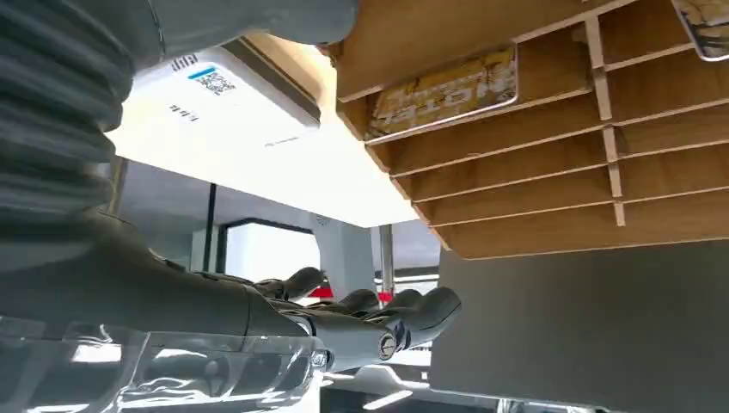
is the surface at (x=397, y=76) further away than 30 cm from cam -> no
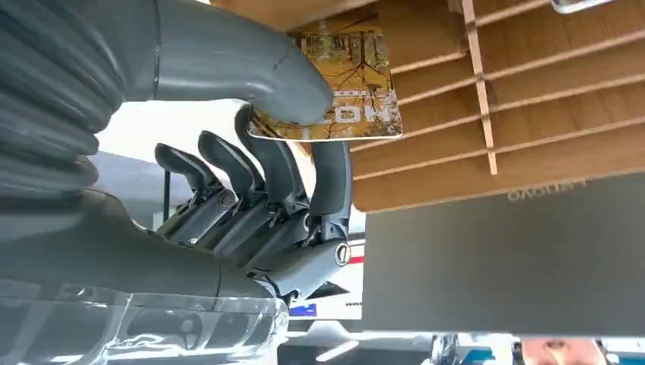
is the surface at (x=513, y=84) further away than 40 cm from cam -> no
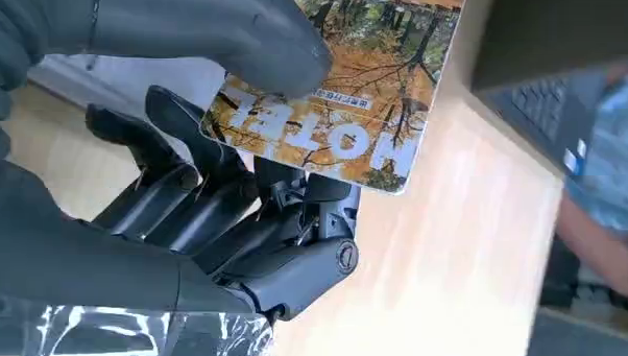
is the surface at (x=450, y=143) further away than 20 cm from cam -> yes
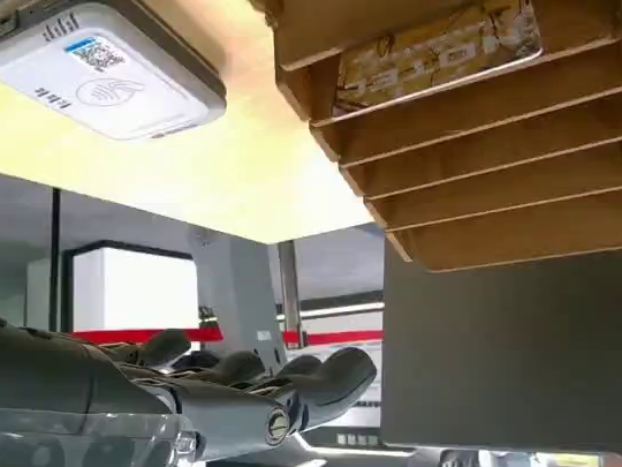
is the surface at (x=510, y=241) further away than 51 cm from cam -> no
